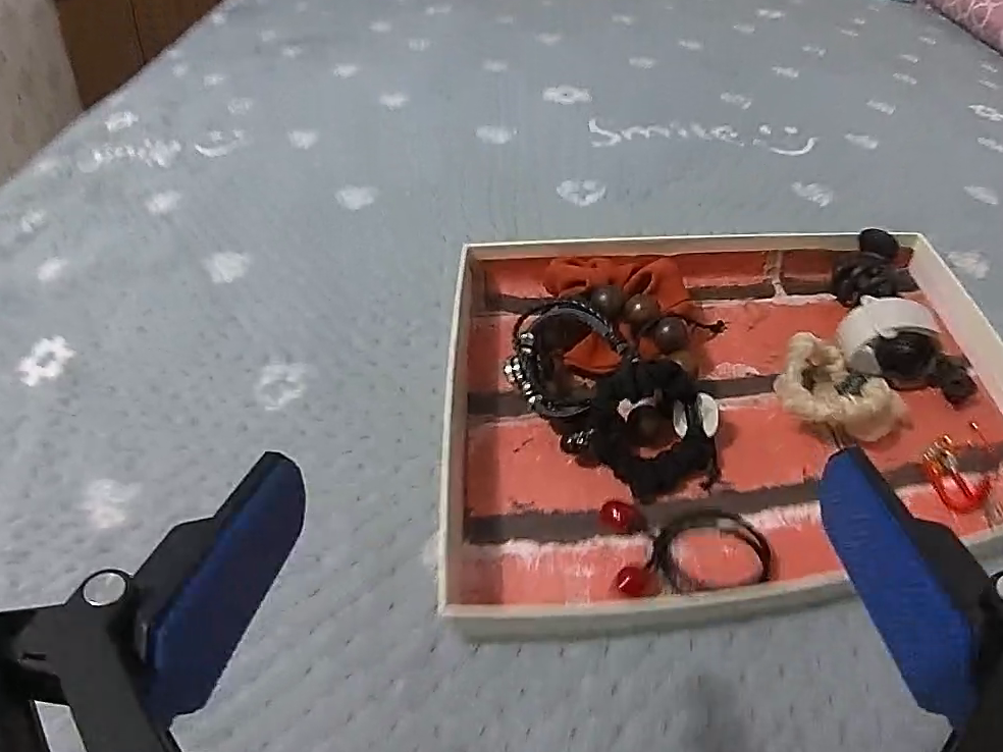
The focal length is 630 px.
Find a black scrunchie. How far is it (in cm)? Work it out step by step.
Position in the image: (651, 476)
Endpoints: (632, 359), (662, 495)
Size in the image = sqrt((662 - 632)^2 + (495 - 359)^2) = 139 px
True size: about 6.8 cm
Depth = focal length * true size / size in the image = 630 * 6.8 / 139 = 30.8 cm
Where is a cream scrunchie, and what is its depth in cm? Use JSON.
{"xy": [810, 379], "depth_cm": 32.5}
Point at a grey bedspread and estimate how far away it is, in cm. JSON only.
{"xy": [221, 273], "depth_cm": 42.4}
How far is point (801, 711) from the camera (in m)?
0.20
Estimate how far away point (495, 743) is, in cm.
19.8
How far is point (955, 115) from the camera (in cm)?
69.7
